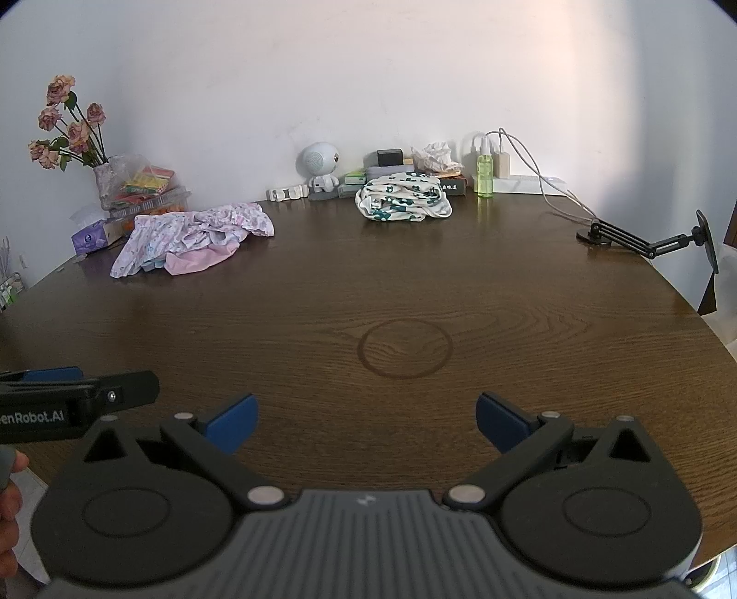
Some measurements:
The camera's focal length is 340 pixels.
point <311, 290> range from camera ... 38 centimetres
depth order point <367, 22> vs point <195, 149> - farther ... point <195, 149>
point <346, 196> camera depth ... 74 centimetres
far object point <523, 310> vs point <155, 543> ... point <523, 310>
